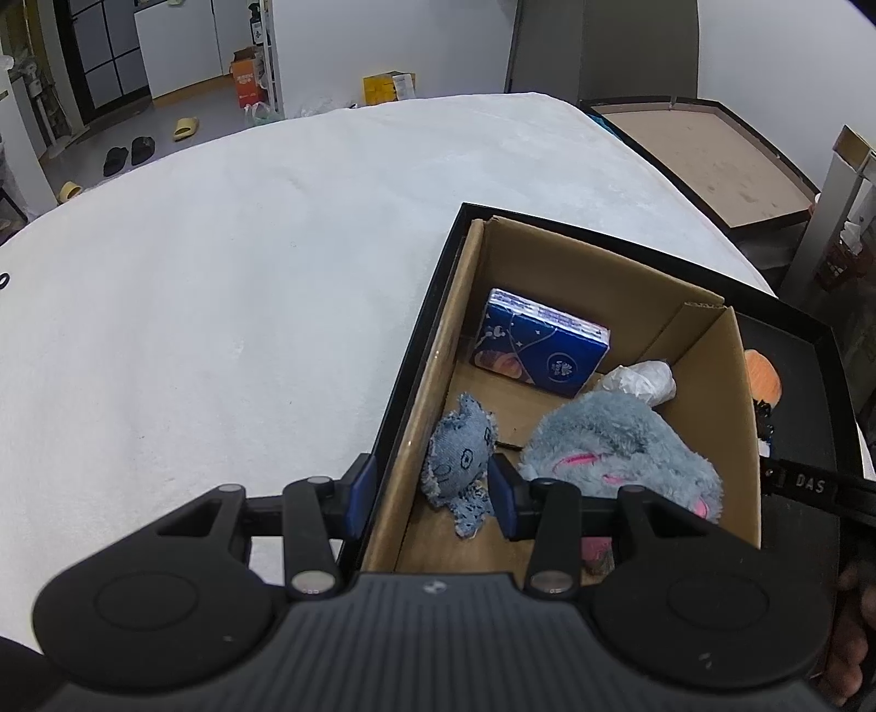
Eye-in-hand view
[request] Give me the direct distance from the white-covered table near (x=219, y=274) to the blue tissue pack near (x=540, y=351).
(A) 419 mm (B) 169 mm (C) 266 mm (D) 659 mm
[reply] C
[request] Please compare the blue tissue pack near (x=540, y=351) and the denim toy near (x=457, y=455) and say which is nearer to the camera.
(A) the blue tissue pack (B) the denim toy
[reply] B
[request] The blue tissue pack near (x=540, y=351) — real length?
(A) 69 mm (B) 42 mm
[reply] A
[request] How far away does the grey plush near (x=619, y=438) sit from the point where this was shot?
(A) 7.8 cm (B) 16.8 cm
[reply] B
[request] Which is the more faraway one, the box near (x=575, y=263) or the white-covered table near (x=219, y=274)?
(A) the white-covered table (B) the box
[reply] A
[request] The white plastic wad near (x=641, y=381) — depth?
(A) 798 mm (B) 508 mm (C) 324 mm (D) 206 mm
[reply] D
